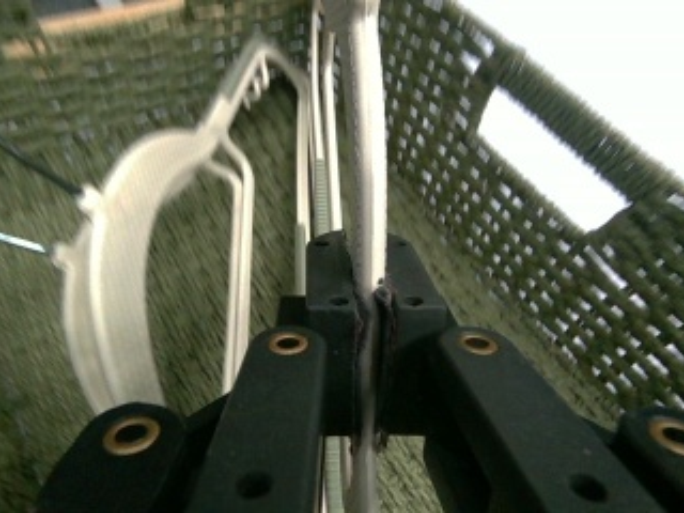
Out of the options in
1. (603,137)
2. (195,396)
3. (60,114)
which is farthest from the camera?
(60,114)

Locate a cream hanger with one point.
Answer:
(362, 161)

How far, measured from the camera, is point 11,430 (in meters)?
0.186

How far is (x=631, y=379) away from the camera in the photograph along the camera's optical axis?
230 millimetres

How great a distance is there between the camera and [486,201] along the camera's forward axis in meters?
0.260

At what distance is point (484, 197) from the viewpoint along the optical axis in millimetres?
261

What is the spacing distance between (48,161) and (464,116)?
0.793 ft

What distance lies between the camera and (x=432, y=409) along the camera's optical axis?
3.21 inches

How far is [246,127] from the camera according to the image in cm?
31.0

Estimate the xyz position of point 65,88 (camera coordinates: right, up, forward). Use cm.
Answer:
(-15.5, 9.4, 24.9)

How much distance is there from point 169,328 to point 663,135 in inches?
17.12

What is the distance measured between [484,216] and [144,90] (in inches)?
8.56

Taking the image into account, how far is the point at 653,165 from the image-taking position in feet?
0.612

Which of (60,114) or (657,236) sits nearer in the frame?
(657,236)

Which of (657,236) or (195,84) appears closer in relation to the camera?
(657,236)

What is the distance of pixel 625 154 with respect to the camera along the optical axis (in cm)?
19.2

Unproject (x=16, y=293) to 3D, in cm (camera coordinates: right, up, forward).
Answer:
(-16.5, -1.9, 22.2)

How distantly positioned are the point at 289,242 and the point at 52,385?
0.139 m
